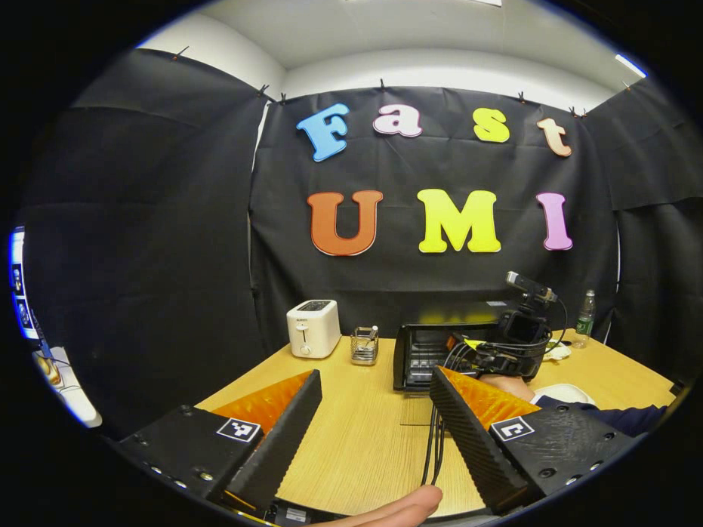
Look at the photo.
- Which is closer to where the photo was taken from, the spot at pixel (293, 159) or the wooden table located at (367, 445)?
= wooden table located at (367, 445)
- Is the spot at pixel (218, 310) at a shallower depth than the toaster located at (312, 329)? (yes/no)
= no
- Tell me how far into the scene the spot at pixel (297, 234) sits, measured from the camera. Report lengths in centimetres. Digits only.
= 101.3
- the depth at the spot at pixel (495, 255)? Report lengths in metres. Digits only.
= 0.879
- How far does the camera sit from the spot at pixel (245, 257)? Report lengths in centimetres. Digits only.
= 99.5
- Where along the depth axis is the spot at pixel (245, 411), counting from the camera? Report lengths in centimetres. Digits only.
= 8.7
